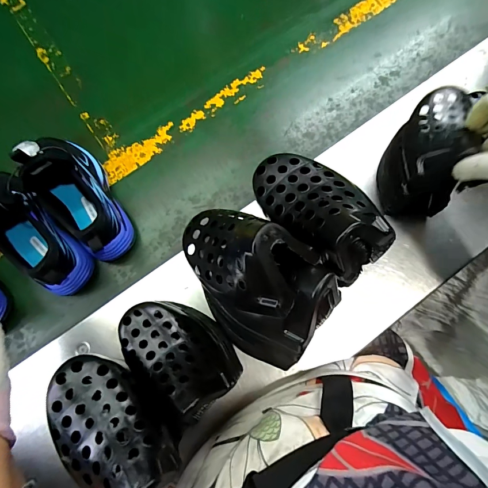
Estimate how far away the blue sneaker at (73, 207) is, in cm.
40.7
